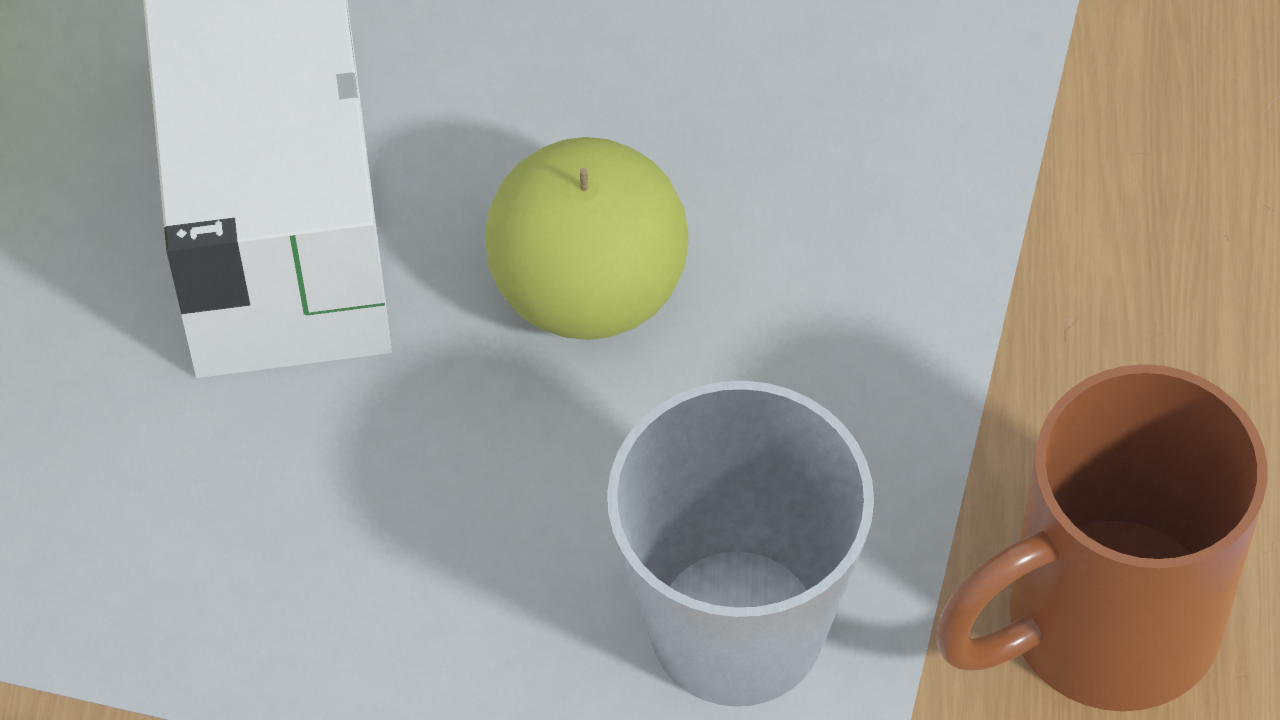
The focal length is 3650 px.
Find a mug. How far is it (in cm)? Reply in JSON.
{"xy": [1132, 497], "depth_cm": 116.7}
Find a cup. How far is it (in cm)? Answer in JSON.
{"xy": [739, 534], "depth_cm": 117.0}
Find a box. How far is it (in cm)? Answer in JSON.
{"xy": [265, 182], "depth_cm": 115.7}
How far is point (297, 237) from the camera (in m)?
1.15
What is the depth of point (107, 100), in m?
1.27
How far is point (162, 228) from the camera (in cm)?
124.6
